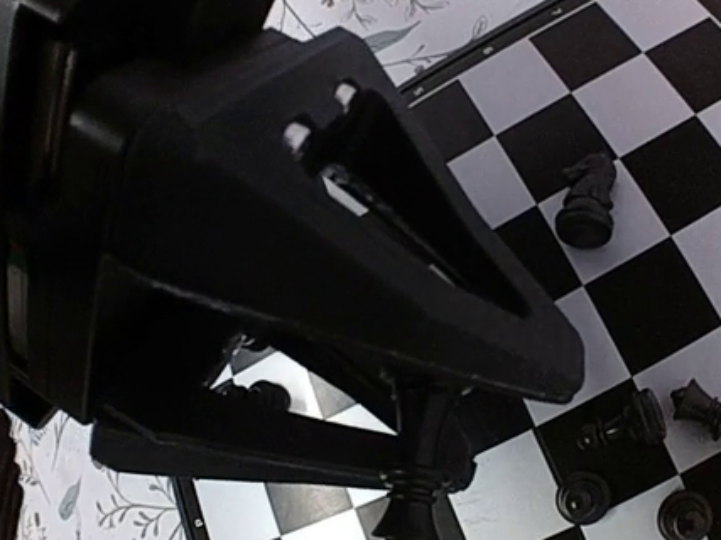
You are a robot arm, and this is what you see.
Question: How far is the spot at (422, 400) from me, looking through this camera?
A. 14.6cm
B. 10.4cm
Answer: B

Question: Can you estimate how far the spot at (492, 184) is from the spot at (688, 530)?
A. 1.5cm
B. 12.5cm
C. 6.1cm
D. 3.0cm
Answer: B

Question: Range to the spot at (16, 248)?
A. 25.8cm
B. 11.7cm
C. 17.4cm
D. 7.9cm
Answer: D

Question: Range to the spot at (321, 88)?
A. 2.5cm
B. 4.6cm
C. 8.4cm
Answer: C

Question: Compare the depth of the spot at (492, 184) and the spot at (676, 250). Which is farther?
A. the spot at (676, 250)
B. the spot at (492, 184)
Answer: B

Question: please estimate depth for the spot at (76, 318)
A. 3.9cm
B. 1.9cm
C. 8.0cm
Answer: C

